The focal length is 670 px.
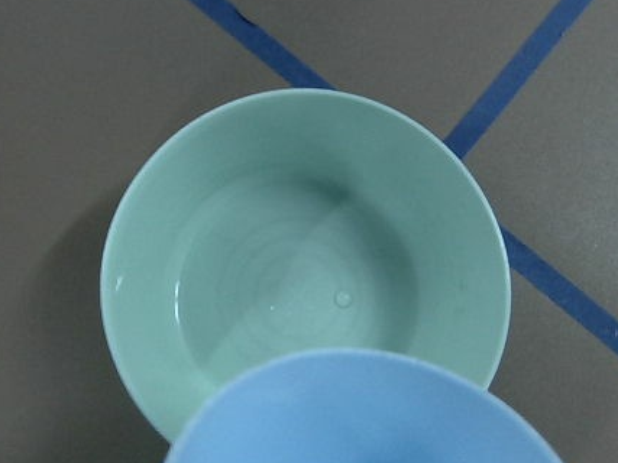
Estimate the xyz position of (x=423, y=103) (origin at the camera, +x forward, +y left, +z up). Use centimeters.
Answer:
(25.8, -4.3, 4.9)

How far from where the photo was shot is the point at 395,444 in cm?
14.9

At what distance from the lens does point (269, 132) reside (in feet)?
0.73

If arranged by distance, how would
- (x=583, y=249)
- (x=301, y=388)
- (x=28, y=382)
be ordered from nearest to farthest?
(x=301, y=388) → (x=28, y=382) → (x=583, y=249)

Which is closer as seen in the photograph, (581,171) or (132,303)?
(132,303)

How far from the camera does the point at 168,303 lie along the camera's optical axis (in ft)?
0.75

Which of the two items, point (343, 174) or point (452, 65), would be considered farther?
point (452, 65)

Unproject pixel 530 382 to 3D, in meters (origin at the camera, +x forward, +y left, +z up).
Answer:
(0.240, -0.079, -0.054)

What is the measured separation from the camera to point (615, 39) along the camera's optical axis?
269mm

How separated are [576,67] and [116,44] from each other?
0.18 meters

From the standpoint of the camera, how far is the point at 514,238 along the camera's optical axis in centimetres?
25.1

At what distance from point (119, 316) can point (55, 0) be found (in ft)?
0.44

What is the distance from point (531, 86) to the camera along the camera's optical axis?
10.34 inches

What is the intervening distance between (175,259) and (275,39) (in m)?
0.09

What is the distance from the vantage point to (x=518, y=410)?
0.24 meters

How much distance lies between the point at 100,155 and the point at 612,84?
0.20 metres

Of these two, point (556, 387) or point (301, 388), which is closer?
point (301, 388)

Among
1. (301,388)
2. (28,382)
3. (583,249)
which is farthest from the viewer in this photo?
(583,249)

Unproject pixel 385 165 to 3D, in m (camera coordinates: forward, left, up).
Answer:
(0.226, -0.026, 0.022)

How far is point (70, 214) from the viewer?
24.0 cm

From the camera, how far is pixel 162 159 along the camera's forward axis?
7.97 inches

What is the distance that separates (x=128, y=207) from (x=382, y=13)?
0.431 ft

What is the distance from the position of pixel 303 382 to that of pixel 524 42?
18.5 cm
